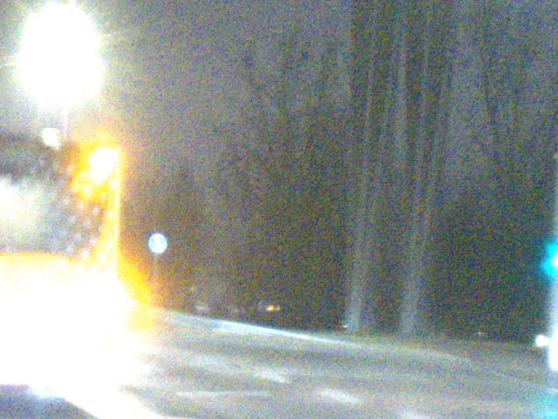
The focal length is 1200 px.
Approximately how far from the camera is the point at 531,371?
28.2 meters

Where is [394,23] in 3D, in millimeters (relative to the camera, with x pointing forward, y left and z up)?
(44001, -4072, 6296)

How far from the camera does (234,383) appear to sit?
19.0m

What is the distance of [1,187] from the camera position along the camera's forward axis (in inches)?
497

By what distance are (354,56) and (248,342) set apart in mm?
17207

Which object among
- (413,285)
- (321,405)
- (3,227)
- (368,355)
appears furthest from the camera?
(413,285)

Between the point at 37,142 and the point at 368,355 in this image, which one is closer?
the point at 37,142

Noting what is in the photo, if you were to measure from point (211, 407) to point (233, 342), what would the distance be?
1385 cm

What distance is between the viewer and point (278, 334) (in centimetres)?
3073

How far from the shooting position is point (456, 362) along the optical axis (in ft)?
92.3

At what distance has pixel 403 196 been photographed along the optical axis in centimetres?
4297

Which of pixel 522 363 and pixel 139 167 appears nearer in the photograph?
pixel 139 167

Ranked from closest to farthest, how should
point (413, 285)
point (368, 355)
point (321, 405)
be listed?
point (321, 405) → point (368, 355) → point (413, 285)

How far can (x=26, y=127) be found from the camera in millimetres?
12673

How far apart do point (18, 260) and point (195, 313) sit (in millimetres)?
19225

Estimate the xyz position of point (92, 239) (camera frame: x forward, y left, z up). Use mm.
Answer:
(12925, 2031, -307)

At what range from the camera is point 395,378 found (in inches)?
869

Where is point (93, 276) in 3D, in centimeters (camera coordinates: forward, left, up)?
(1294, 202, -69)

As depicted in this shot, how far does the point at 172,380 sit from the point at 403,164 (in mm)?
25341

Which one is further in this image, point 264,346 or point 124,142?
point 264,346

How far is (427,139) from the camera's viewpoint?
42.9 m

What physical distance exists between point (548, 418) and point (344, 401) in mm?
2697

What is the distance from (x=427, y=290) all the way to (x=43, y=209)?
3078 cm
